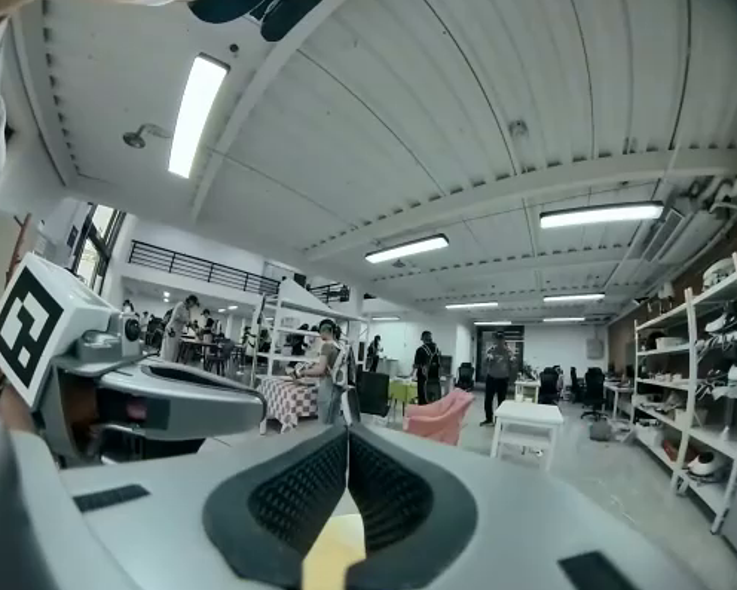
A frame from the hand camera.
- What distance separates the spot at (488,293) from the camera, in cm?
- 502.3 cm.
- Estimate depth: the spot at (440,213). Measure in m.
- 2.268 m.
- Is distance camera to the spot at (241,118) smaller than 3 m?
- Yes.
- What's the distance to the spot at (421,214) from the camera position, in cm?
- 243.5 cm.
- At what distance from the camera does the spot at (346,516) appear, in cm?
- 50.1 cm.
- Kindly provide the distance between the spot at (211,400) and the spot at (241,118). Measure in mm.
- 1885 mm.
